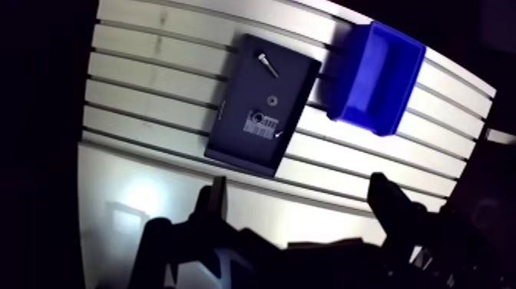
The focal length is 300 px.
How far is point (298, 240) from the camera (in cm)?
58.1
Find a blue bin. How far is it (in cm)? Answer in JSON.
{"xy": [375, 76], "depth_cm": 46.2}
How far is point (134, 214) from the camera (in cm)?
55.2
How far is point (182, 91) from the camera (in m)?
0.473
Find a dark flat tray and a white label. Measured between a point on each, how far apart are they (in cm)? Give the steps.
Dark flat tray: pixel (240, 146), depth ≈ 50.3 cm
White label: pixel (256, 125), depth ≈ 48.9 cm
Offset across the image ≈ 4.3 cm
Depth offset = 50.3 - 48.9 = 1.4 cm
Straight-line distance = √(offset across the image² + depth offset²) = √(4.3² + 1.4²) = 4.5 cm
